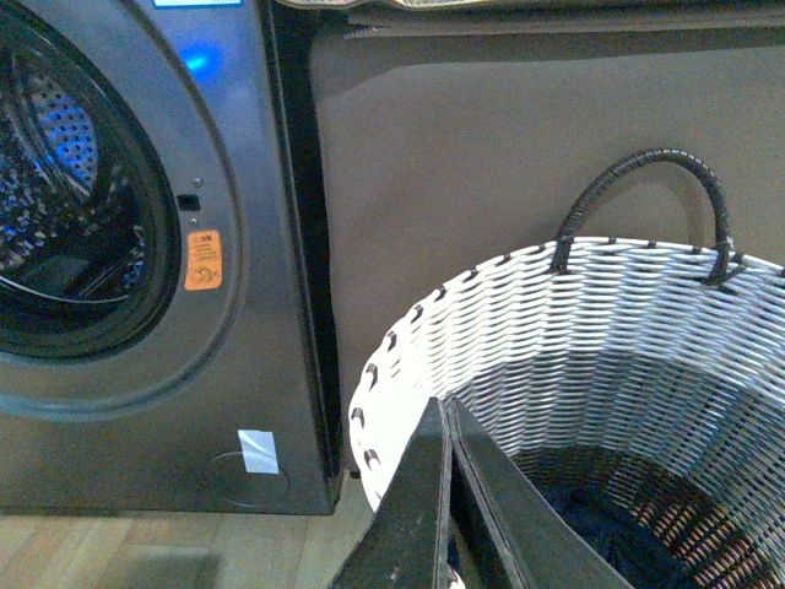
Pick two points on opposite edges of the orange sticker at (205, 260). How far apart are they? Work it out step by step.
Actual size ~ 3.2 cm
Endpoints: (188, 260), (221, 260)
Size in the image = 221 - 188 = 33 px
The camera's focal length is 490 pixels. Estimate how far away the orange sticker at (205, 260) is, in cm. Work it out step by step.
Depth = focal length * actual size / size in the image = 490 * 3.2 / 33 = 47.5 cm
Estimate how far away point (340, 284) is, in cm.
48.6
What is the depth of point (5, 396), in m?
0.564
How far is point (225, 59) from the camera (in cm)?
35.8
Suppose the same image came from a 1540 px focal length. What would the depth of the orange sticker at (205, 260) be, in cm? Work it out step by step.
Depth = focal length * actual size / size in the image = 1540 * 3.2 / 33 = 149.3 cm
